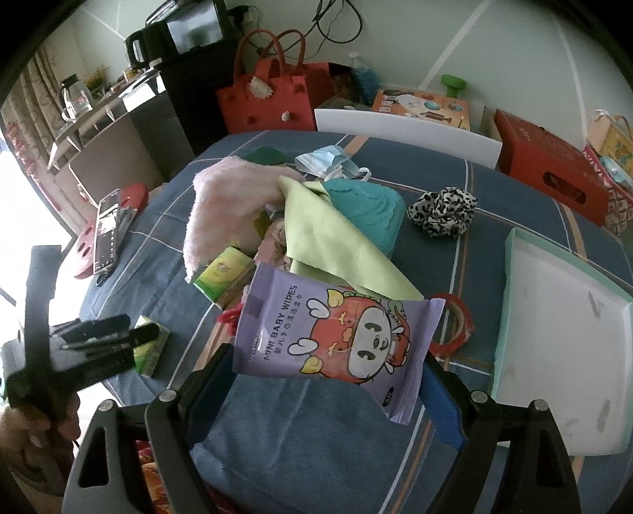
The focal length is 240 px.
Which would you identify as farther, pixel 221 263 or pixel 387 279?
pixel 221 263

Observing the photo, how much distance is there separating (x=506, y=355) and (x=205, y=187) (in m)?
0.315

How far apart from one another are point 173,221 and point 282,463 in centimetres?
36.2

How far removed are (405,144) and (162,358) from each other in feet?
1.642

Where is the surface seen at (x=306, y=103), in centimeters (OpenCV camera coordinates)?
(-3.2, -39.2, 44.0)

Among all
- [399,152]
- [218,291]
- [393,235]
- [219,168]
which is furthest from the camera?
[399,152]

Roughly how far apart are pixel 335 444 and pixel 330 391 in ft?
0.149

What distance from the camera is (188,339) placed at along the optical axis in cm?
22.7

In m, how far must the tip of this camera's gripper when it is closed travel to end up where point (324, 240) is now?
0.068

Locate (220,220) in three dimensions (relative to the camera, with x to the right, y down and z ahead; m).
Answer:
(-0.090, -0.053, 0.201)

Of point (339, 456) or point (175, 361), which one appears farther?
point (175, 361)

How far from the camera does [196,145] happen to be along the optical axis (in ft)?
1.802

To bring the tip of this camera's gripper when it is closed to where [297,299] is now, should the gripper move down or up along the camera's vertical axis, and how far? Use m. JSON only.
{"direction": "up", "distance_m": 0.028}

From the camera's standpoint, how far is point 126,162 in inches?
23.68

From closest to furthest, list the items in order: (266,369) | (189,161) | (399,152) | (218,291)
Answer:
1. (266,369)
2. (218,291)
3. (399,152)
4. (189,161)

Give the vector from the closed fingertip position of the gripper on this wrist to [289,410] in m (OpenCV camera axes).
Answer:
(-0.026, 0.072, 0.050)

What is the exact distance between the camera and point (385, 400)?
9.3cm

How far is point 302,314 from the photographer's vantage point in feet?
0.321

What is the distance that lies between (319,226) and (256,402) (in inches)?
6.07

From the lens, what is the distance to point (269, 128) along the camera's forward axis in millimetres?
532

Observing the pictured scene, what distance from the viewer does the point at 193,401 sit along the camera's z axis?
0.066 m

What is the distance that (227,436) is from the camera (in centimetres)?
16.9

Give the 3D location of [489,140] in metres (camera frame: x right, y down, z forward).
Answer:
(0.320, -0.263, 0.320)

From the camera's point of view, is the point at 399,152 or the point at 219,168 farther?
the point at 399,152

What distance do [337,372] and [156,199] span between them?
482mm

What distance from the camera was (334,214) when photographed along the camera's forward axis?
158 millimetres

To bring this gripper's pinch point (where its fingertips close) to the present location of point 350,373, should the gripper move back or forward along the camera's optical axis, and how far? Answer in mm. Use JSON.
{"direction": "back", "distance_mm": 36}
